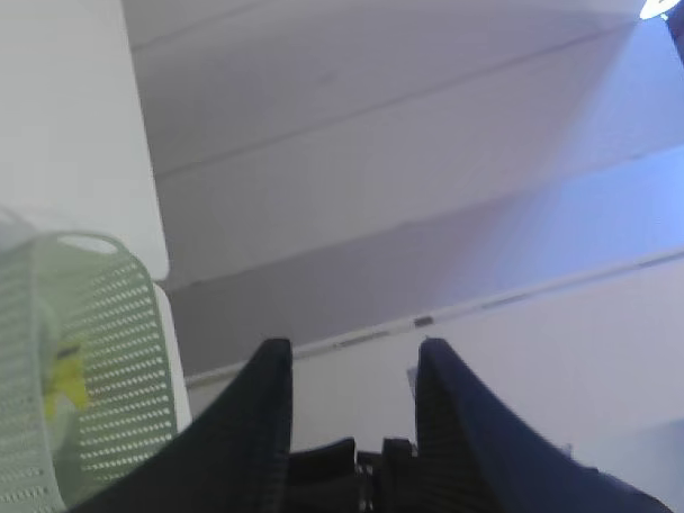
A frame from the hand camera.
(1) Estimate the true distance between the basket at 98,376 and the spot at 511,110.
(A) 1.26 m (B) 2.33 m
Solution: (A) 1.26 m
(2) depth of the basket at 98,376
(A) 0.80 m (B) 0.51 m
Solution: (B) 0.51 m
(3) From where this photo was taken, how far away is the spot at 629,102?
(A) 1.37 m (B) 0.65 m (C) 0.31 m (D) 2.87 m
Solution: (A) 1.37 m
